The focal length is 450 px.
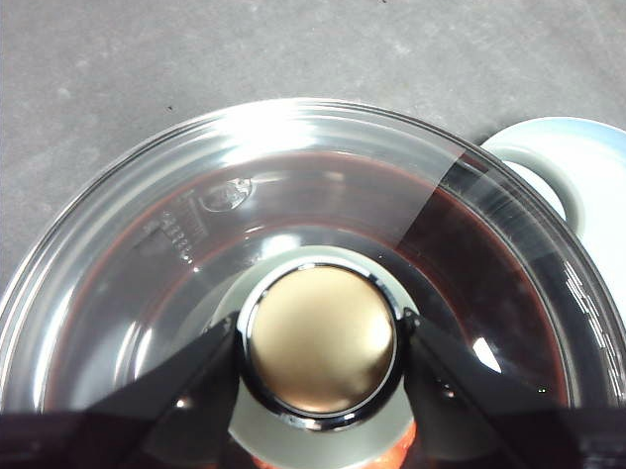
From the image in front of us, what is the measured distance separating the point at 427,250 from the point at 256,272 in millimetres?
110

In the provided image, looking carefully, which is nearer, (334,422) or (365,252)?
(334,422)

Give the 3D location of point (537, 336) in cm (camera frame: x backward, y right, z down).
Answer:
(-19.4, 9.7, 4.4)

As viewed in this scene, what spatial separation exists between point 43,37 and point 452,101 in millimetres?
363

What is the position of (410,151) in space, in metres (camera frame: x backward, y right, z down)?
(-0.210, 0.046, -0.039)

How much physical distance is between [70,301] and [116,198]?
0.045 meters

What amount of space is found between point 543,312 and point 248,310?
0.137 metres

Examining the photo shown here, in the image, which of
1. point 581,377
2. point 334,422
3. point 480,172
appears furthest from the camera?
point 480,172

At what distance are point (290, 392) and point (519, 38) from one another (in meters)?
0.425

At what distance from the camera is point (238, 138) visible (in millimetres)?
206

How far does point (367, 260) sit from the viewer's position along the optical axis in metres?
0.135

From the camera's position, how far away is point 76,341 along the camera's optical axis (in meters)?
0.188

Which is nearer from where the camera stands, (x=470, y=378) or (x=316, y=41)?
(x=470, y=378)

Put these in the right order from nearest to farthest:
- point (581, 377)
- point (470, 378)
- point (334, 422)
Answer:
1. point (470, 378)
2. point (334, 422)
3. point (581, 377)

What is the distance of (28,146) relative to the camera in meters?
0.359

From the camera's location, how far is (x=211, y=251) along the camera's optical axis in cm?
21.9

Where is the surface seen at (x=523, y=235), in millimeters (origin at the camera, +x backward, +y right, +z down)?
(-197, 93, 1)

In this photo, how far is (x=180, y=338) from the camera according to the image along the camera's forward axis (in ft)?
0.715

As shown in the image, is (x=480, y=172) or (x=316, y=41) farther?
(x=316, y=41)

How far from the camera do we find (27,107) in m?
0.373

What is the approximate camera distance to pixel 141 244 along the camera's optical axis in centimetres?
19.8

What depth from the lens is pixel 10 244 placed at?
33.0 cm

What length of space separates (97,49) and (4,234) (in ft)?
0.581
